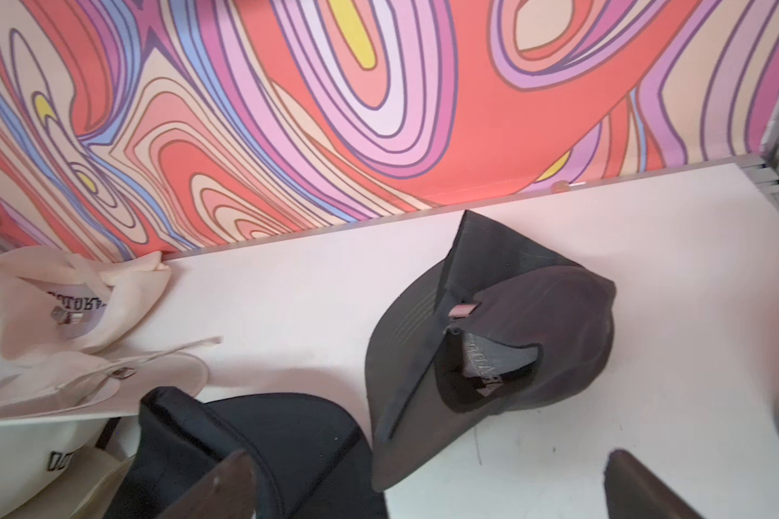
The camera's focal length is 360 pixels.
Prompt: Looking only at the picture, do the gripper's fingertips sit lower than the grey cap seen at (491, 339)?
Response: yes

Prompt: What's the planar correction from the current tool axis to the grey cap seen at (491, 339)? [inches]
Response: right 1in, then down 2in

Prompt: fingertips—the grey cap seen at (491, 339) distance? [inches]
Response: about 5in

